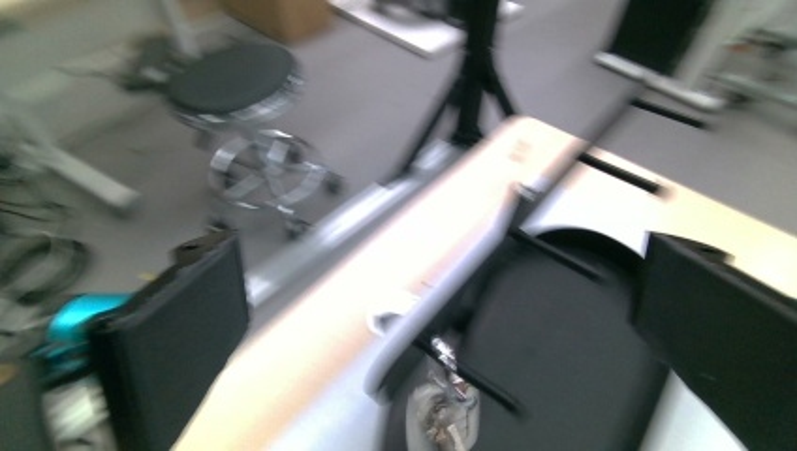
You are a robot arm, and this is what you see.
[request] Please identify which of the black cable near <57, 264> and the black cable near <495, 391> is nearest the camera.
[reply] The black cable near <495, 391>.
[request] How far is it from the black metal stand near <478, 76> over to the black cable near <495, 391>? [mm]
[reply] About 1234 mm.
